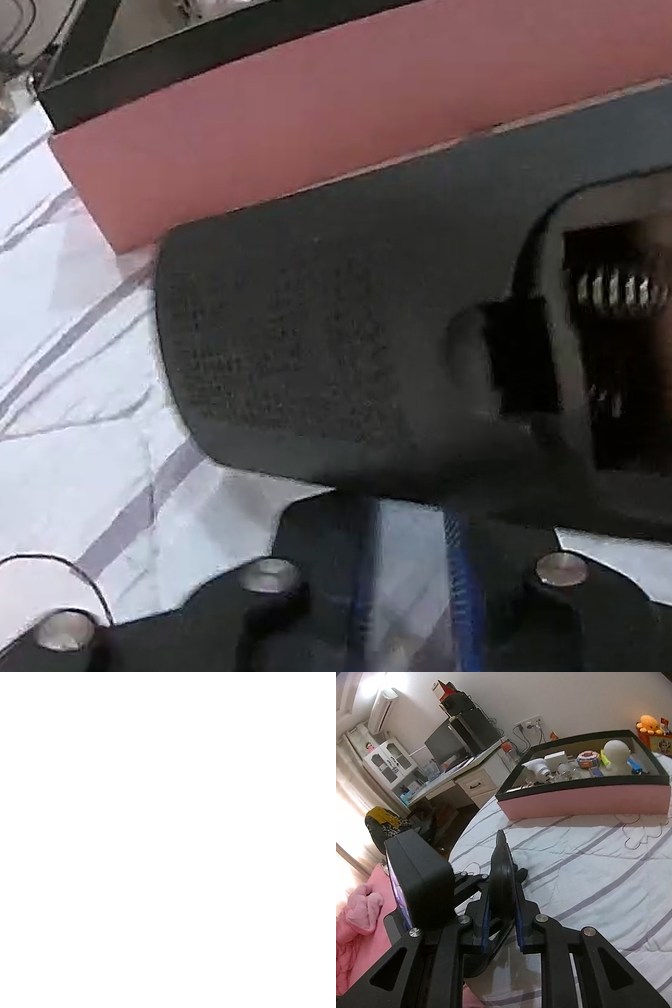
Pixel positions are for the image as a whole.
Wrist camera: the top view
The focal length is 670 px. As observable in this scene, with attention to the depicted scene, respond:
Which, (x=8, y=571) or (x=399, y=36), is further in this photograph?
(x=399, y=36)

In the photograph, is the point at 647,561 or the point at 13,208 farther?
the point at 13,208

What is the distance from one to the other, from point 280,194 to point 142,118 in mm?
48

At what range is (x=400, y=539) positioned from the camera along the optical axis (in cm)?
11.7

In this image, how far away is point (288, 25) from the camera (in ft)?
0.543

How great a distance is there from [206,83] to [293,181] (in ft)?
0.135

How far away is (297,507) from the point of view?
97 mm

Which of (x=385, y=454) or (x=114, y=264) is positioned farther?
(x=114, y=264)

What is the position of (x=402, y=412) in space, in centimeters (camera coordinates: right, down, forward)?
(0.7, 0.8, 7.3)

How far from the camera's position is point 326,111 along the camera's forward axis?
0.604ft

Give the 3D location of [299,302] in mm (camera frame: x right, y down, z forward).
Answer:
(-4, -4, 80)

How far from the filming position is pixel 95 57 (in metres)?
0.222

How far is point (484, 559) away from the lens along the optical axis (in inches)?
3.30

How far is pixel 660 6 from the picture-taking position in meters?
0.172

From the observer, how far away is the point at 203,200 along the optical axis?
198 millimetres

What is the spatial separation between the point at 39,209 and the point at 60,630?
0.197 meters

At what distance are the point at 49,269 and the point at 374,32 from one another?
12.6 centimetres
